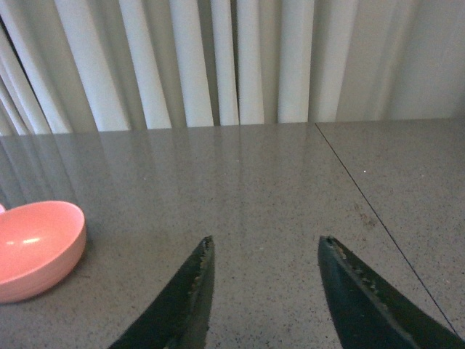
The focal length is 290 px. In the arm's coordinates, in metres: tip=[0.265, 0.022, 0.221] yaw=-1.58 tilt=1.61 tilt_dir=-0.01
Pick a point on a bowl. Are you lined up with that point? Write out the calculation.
Bowl: pixel (33, 250)
Where the gripper would land if lowered vertically: below the image
Offset right in the image ≈ -0.276 m
Offset up in the image ≈ 0.200 m
Image right, in the arm's axes = (cos(yaw), sin(yaw)) = (cos(-1.58), sin(-1.58)) = (-0.009, -1.000)
Image up, in the arm's axes = (-sin(yaw), cos(yaw)) = (1.000, -0.009)
Move = offset right * image right + offset up * image up = -0.276 * (-0.009, -1.000) + 0.200 * (1.000, -0.009) = (0.202, 0.274) m
New position = tip + move = (0.265, 0.022) + (0.202, 0.274) = (0.467, 0.296) m
Distance to move = sqrt(0.202^2 + 0.274^2) = 0.340 m
Lined up (within 0.02 m)? 0.340 >= 0.02, so no
